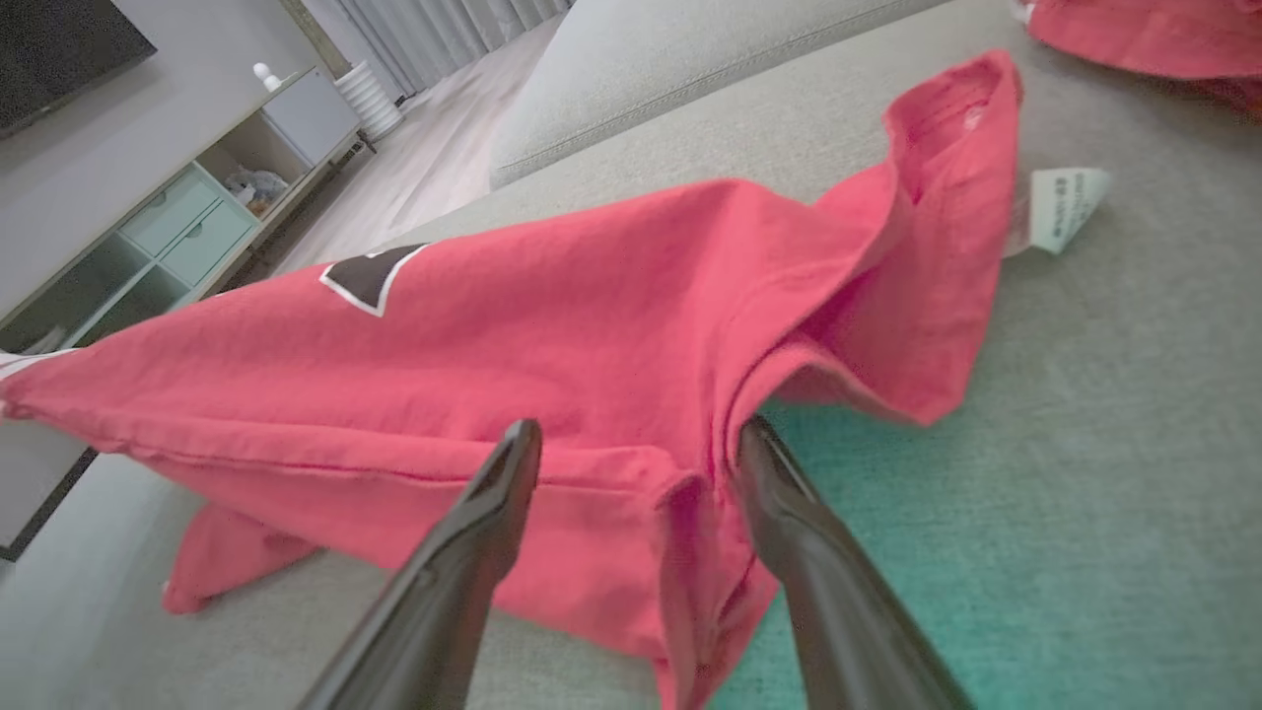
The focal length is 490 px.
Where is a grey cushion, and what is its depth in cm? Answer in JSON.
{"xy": [642, 55], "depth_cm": 49.8}
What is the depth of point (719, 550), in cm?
11.8
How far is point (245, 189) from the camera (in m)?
2.132
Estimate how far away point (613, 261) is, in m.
0.142
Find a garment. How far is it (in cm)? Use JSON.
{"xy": [317, 395], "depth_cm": 17.3}
